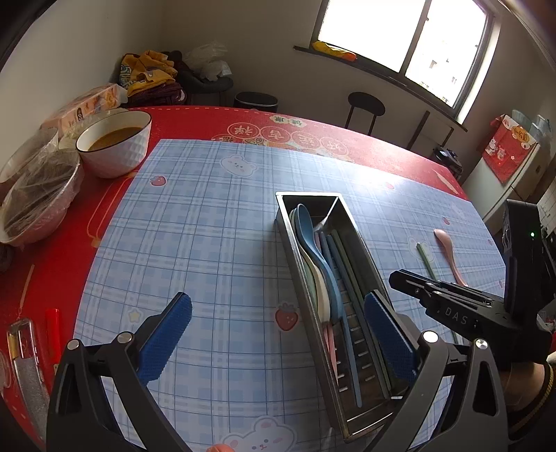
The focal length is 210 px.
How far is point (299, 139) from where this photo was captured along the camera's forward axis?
0.458 meters

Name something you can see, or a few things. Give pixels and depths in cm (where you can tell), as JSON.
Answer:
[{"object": "long steel utensil tray", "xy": [306, 274]}, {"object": "phone case", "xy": [27, 364]}, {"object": "red tablecloth", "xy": [208, 118], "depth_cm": 45.4}, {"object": "black stool", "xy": [365, 107], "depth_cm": 106.1}, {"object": "red lighter", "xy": [52, 333]}, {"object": "pink spoon", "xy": [450, 253], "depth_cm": 31.7}]

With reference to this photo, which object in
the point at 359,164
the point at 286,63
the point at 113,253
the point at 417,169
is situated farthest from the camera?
the point at 286,63

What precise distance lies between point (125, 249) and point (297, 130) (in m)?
0.453

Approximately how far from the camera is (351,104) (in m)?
1.074

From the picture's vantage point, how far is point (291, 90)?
3.442ft

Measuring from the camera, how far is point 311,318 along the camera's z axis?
0.582 feet

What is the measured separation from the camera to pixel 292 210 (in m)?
0.262

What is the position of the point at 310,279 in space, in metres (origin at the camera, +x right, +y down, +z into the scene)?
(0.036, 0.050, 0.219)

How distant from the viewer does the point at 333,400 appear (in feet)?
0.430

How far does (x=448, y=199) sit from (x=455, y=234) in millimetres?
170

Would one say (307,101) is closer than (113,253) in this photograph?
No

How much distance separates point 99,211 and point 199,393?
0.904ft

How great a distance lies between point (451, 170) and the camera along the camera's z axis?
3.405 feet

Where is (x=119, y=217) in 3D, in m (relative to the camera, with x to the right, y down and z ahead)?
(-0.218, -0.020, 0.239)

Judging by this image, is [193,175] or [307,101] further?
[307,101]

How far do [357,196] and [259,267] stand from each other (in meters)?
0.234

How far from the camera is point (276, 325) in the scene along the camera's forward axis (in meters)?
0.204
